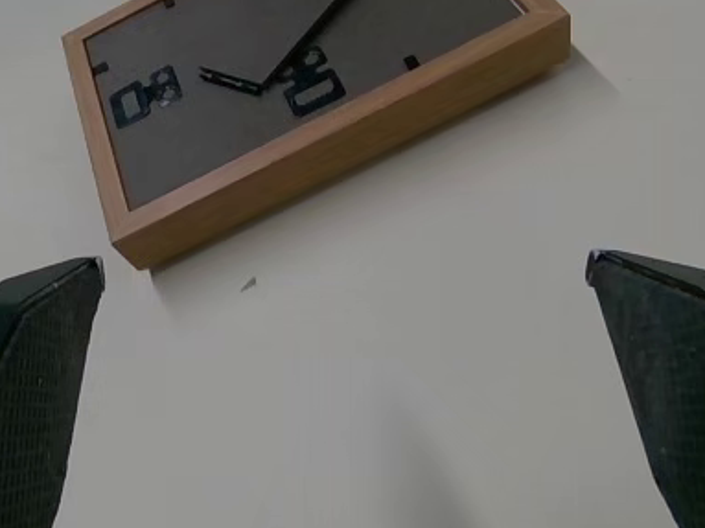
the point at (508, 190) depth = 9 inches
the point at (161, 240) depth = 9 inches
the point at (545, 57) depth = 10 inches
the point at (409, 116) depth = 9 inches
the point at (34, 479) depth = 3 inches
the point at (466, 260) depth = 9 inches
